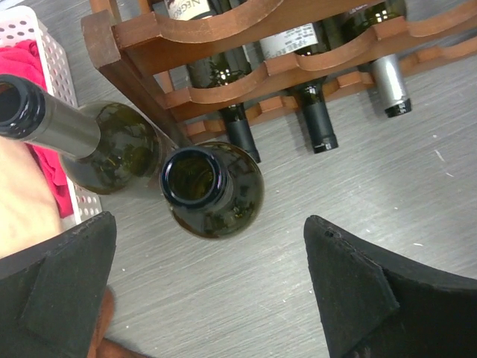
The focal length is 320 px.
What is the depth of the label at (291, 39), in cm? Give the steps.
Real size: about 5.9 cm
Opposite edges: (262, 50), (315, 32)
Apparent size = sqrt((315 - 262)^2 + (50 - 32)^2) = 56 px
Distance = focal length * real size / apparent size = 320 * 5.9 / 56 = 33.7 cm
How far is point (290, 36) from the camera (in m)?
0.350
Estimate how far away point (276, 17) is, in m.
0.182
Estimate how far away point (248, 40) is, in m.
0.196
